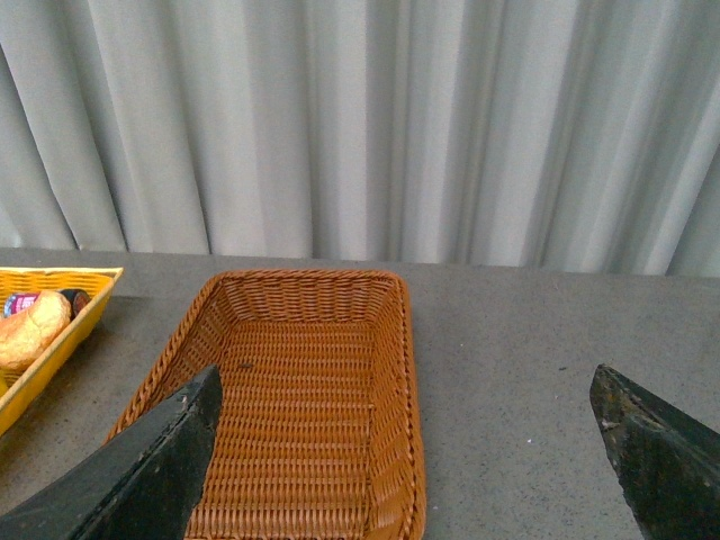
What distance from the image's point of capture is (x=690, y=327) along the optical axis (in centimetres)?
57.7

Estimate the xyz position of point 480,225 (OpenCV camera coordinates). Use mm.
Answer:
(194, -81, 722)

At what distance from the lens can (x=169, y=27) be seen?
577mm

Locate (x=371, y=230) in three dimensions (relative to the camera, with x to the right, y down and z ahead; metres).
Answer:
(0.018, -0.072, 0.713)

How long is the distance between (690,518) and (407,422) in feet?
0.982

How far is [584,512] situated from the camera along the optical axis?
0.361 metres

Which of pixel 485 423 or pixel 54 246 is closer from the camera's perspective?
pixel 485 423

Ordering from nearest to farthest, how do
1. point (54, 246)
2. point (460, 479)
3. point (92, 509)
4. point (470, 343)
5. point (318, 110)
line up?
1. point (92, 509)
2. point (460, 479)
3. point (470, 343)
4. point (318, 110)
5. point (54, 246)

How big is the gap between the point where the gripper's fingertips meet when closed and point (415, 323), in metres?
0.488

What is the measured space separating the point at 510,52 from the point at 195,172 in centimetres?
48.5

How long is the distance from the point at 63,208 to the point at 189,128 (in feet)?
0.815

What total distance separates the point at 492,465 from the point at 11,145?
0.765 m

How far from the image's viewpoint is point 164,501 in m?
0.078

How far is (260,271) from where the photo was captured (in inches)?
22.01

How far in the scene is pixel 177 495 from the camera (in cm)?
8.2

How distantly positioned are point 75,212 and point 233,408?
47.7cm

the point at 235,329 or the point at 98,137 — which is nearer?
the point at 235,329

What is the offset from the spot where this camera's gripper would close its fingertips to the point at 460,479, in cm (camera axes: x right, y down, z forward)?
(7.8, 15.4, 28.4)

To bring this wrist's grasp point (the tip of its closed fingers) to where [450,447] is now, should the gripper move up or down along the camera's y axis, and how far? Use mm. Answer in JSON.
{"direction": "down", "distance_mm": 137}

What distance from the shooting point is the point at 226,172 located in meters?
0.675

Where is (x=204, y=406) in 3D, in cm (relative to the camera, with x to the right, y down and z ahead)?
(-3.2, 2.7, 9.1)

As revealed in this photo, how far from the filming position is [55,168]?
2.147ft

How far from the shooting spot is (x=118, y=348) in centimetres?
53.8

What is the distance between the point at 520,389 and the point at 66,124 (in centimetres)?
69.1

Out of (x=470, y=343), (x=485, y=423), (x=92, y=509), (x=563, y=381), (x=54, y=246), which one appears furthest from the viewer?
(x=54, y=246)

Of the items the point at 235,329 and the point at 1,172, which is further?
the point at 1,172

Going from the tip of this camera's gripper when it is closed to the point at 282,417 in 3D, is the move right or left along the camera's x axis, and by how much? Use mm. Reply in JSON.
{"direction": "left", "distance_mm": 82}
